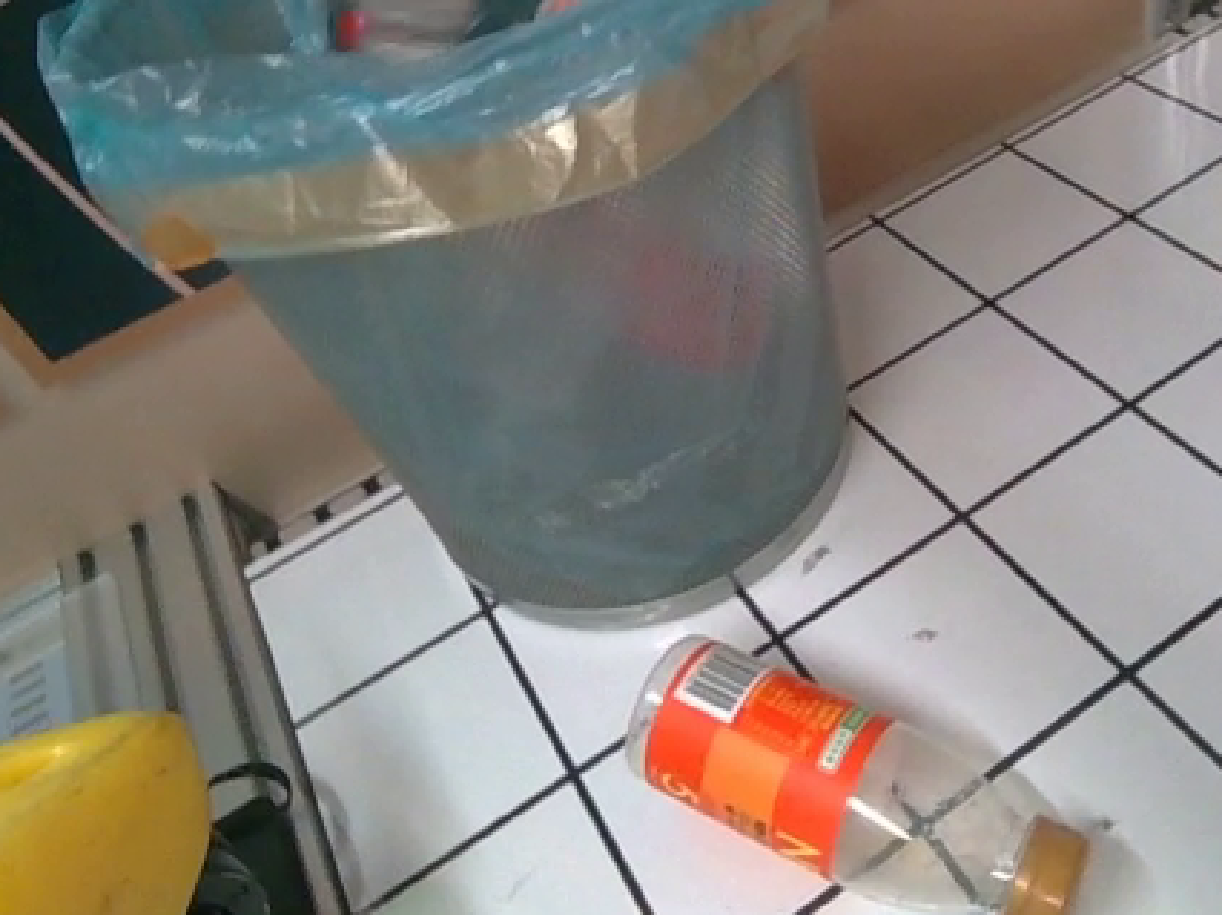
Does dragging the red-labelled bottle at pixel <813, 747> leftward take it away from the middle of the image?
no
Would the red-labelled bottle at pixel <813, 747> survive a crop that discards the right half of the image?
no
